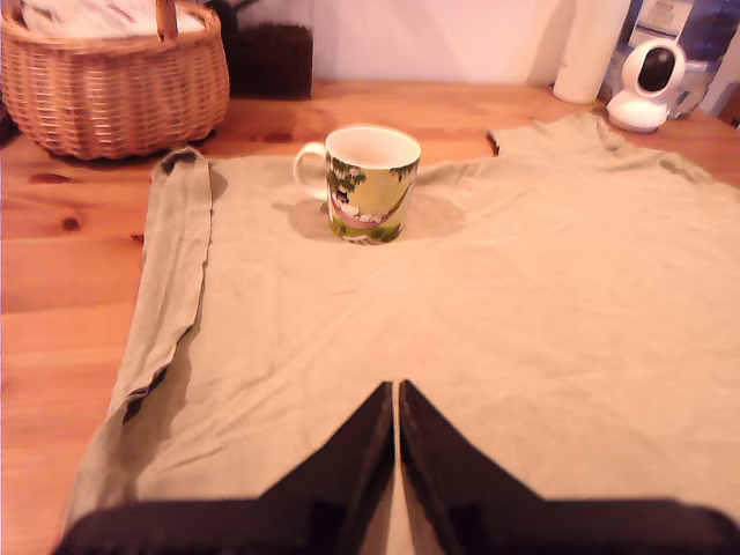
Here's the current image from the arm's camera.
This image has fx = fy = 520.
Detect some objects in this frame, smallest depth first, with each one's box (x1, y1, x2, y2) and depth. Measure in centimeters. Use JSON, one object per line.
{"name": "green floral mug", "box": [294, 125, 421, 244], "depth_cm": 41.5}
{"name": "beige cloth", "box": [71, 114, 740, 520], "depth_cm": 43.4}
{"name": "wicker basket", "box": [2, 0, 229, 160], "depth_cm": 48.8}
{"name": "white security camera", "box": [607, 39, 686, 133], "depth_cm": 72.4}
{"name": "clear plastic bottle", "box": [600, 0, 740, 118], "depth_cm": 72.9}
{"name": "white cylinder", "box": [554, 0, 630, 104], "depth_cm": 78.6}

